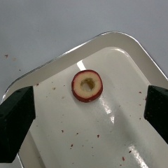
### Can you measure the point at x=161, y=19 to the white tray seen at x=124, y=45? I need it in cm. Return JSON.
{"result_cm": 6.2}

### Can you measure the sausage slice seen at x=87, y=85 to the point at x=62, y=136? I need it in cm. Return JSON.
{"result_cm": 5.4}

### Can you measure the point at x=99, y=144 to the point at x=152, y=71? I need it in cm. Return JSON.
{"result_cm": 8.7}

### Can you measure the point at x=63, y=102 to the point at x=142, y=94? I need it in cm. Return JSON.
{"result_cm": 8.0}

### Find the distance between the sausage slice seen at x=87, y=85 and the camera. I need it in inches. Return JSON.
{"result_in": 5.7}

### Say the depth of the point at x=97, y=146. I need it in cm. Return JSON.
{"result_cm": 14.2}

